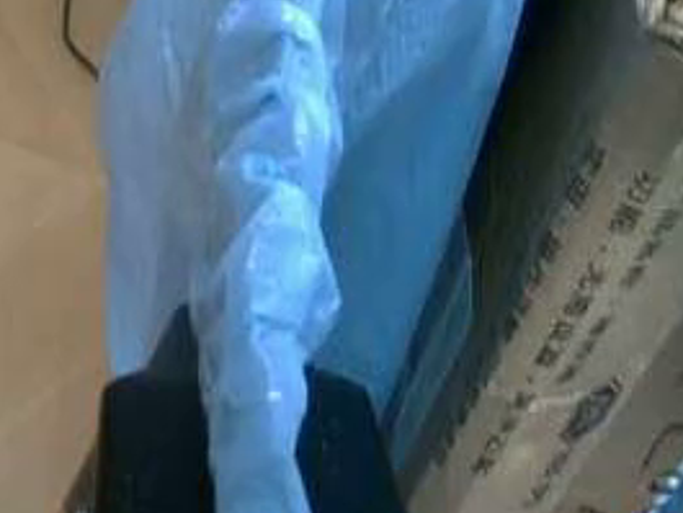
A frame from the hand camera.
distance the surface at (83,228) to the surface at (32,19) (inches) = 9
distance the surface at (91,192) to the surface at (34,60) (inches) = 6
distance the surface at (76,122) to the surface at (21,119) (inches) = 3
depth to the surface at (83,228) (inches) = 39
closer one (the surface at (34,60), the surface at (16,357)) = surface at (16,357)
